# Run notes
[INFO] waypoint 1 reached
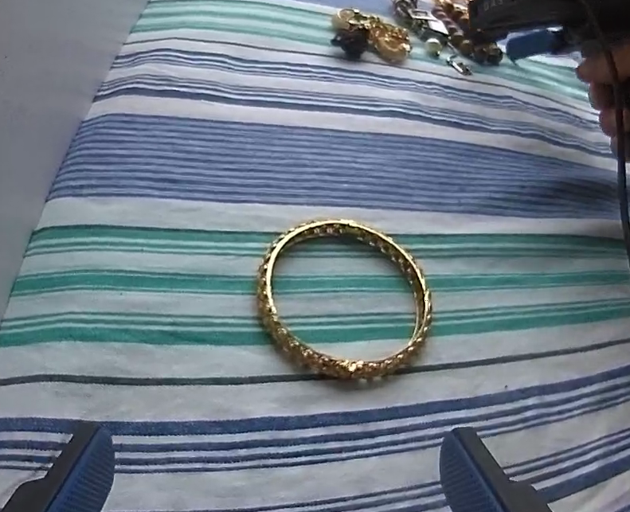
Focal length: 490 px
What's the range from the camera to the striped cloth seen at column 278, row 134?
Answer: 233 millimetres
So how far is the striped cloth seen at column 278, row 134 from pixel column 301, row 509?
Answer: 167 millimetres
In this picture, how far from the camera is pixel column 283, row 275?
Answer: 185 millimetres
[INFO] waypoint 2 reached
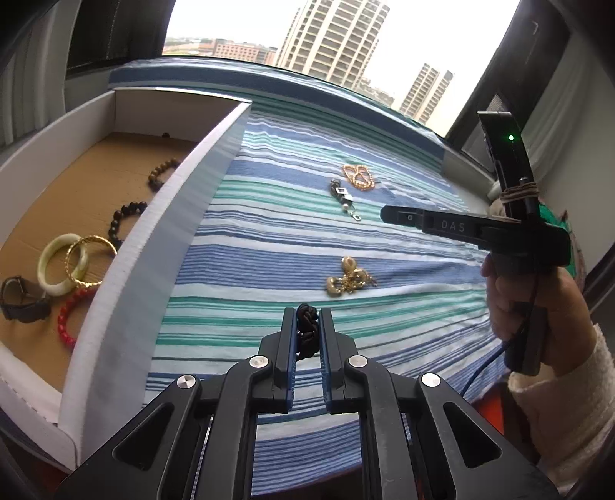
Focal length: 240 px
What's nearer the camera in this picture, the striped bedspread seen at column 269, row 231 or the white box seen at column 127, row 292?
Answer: the white box
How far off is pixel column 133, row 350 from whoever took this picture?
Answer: 117 millimetres
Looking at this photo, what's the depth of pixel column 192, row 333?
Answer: 190 millimetres
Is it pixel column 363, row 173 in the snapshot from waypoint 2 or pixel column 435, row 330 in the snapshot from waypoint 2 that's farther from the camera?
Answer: pixel column 363, row 173 in the snapshot from waypoint 2
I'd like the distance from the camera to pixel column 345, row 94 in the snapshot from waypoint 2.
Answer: 659 millimetres
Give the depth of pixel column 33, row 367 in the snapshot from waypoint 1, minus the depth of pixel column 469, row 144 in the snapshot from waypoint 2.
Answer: -859 millimetres
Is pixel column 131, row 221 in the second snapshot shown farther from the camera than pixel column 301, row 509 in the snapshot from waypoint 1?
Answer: yes
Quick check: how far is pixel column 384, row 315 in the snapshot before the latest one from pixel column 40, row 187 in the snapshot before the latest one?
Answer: 143 millimetres
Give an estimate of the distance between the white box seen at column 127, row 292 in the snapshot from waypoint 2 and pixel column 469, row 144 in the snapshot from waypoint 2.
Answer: 1505 millimetres
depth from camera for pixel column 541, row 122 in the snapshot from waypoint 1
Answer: 314 millimetres
